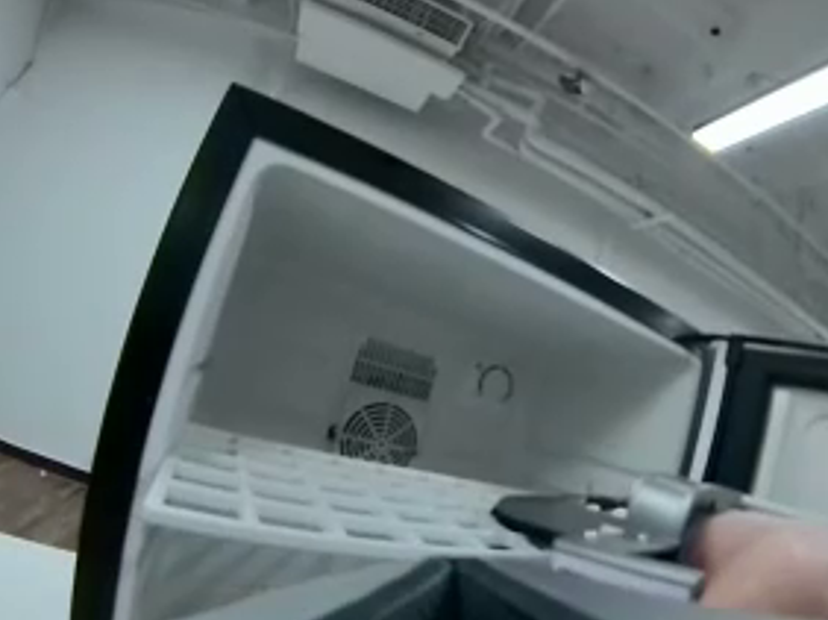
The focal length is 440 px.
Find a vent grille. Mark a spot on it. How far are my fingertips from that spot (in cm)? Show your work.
Where the fingertips would meet: pixel (458, 547), depth ≈ 11.0 cm
Vent grille: pixel (389, 368), depth ≈ 43.7 cm
Ahead = object depth − fingertip depth = 43.7 − 11.0 = 32.7 cm
Right of the fingertips ≈ -4.7 cm
Down from the fingertips ≈ -2.9 cm
Total distance = √(ahead² + right² + down²) = √(32.7² + (-4.7)² + (-2.9)²) = 33.2 cm
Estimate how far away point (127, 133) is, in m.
2.270
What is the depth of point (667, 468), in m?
0.337
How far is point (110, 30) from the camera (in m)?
2.191
